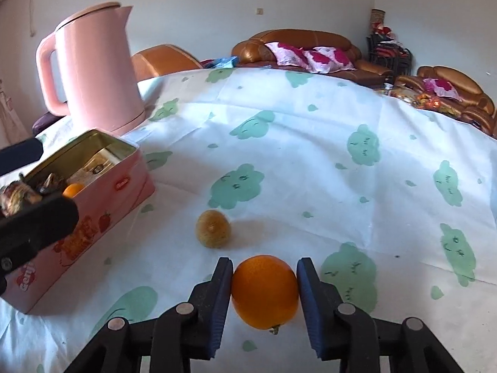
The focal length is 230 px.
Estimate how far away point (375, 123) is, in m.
0.266
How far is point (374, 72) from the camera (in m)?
2.527
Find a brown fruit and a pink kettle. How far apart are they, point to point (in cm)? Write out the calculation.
Brown fruit: at (213, 228), depth ≈ 15.6 cm
Pink kettle: at (105, 101), depth ≈ 27.5 cm
Gap across the image ≈ 27.6 cm
Depth gap = 27.5 - 15.6 = 11.9 cm
Straight-line distance = √(gap across the image² + depth gap²) = √(27.6² + 11.9²) = 30.1 cm
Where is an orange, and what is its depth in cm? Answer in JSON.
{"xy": [263, 286], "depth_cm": 10.4}
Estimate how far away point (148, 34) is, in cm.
165.1
